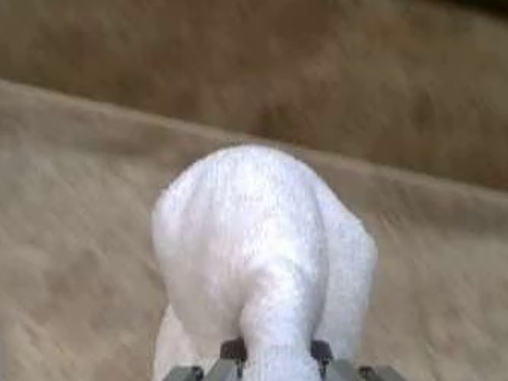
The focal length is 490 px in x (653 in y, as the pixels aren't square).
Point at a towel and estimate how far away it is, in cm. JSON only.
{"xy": [266, 258], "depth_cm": 19.9}
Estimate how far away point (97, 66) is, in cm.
39.9
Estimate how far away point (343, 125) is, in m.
0.400
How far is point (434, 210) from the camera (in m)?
0.414
